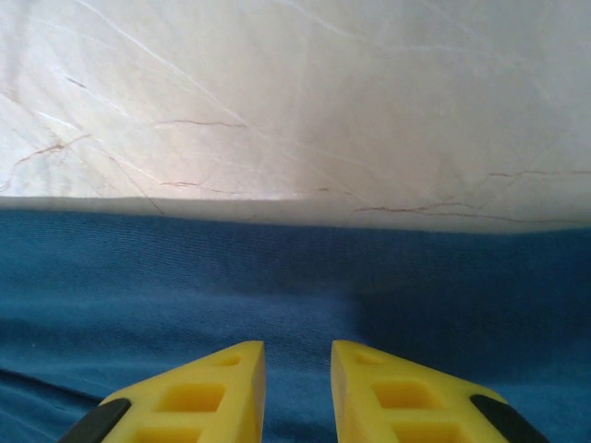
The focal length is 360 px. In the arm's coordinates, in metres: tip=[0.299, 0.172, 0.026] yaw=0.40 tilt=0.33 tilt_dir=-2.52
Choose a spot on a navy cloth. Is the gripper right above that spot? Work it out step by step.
Navy cloth: at (114, 300)
Going straight down, the gripper lands at: (314, 315)
Gap right in the image ≈ -0.071 m
Gap up in the image ≈ -0.009 m, after correcting for the viewing angle (in raw pixels, the point is above the landing spot)
Image right, in the arm's axes = (cos(yaw), sin(yaw)) = (cos(0.40), sin(0.40)) = (0.921, 0.389)
Image up, in the arm's axes = (-sin(yaw), cos(yaw)) = (-0.389, 0.921)
Move = gap right × image right + gap up × image up = -0.071 × (0.921, 0.389) + (-0.009) × (-0.389, 0.921) = (-0.062, -0.036) m
New position = tip + move = (0.299, 0.172) + (-0.062, -0.036) = (0.237, 0.136) m
Distance to move = √((-0.062)² + (-0.036)²) = 0.072 m
Lined up (within 0.02 m)? 0.072 ≥ 0.02, so no
